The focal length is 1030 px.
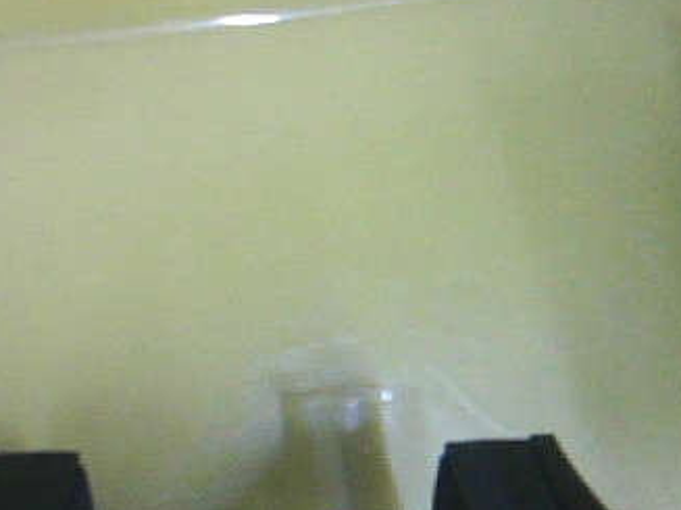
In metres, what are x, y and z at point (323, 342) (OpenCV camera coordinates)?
(-0.003, 0.014, 0.160)

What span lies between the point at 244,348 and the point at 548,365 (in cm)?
5.1

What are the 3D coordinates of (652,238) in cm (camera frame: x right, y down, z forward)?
(5.3, -0.3, 17.9)

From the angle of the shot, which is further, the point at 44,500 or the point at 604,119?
the point at 604,119

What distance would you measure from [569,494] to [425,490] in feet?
0.20

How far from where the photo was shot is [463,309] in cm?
16.8

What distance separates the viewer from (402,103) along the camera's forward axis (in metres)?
0.17

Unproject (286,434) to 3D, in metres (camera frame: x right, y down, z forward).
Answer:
(-0.008, 0.027, 0.156)

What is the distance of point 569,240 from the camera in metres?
0.18

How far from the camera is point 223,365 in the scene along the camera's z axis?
15.5 centimetres

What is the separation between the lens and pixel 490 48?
0.18m

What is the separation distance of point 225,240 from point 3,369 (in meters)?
0.04

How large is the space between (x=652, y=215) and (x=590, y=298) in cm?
1.9

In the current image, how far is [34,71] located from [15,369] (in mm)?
45

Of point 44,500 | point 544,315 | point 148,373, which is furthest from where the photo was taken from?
point 544,315

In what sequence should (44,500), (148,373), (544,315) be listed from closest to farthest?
(44,500), (148,373), (544,315)

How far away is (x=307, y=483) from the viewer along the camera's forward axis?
15.6 centimetres

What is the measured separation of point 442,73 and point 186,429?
73mm

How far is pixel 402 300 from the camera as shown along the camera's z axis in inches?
6.52

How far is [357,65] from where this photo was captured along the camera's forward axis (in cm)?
17.1

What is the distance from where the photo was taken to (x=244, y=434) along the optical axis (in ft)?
0.51

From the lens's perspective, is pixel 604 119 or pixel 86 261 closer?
pixel 86 261

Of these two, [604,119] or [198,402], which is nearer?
[198,402]
